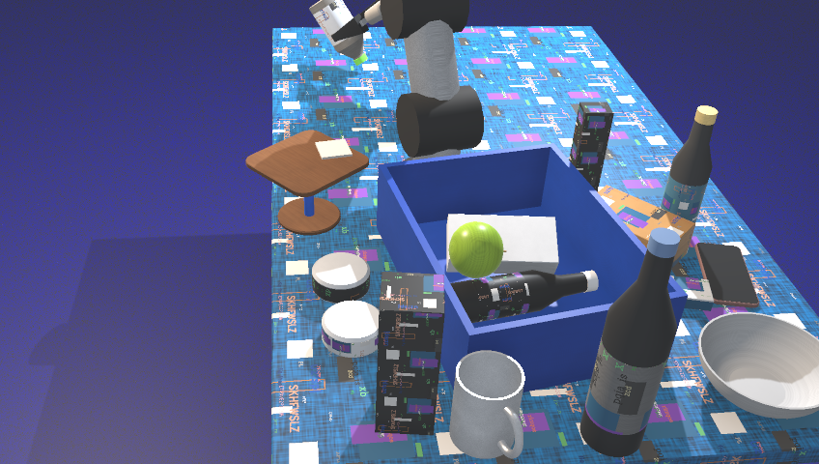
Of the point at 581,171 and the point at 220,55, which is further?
the point at 220,55

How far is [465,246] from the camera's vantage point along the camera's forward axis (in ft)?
3.67

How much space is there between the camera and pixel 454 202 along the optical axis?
4.514 feet

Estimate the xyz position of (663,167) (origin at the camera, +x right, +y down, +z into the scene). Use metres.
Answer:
(0.476, -0.120, 1.569)

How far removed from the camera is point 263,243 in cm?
238.7

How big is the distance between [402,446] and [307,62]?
1.10m

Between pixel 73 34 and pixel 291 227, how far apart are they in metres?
2.60

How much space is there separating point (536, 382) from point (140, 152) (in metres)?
2.03

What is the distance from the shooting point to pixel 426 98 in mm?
1346

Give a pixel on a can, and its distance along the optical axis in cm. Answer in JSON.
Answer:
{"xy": [340, 277], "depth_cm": 120.4}

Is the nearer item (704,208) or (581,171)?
(581,171)

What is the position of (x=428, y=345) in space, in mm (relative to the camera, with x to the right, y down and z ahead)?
(21, 126, 934)

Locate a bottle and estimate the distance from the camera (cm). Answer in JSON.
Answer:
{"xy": [519, 292], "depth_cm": 116.7}

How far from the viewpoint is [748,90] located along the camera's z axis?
336.1 centimetres

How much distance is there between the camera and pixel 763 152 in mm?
2954

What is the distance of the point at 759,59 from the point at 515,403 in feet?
10.32

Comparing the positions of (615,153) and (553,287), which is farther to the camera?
(615,153)

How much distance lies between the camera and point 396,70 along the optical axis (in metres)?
1.86

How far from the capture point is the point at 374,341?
1118 mm
